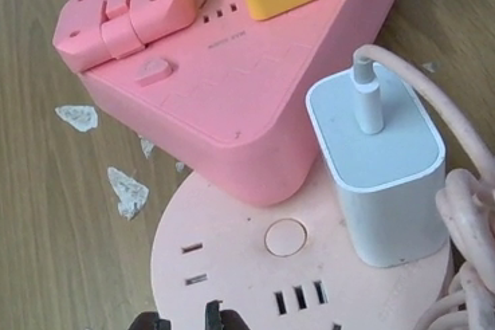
If this photo were printed on thin paper, held up to a light and viewed from the back, on which side would the white-grey rounded-rectangle adapter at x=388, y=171 be: left or right?
=> left
The white-grey rounded-rectangle adapter should sit in the middle of the final image. Adding canvas is not allowed, only trimming: which side, right or left?
=> left
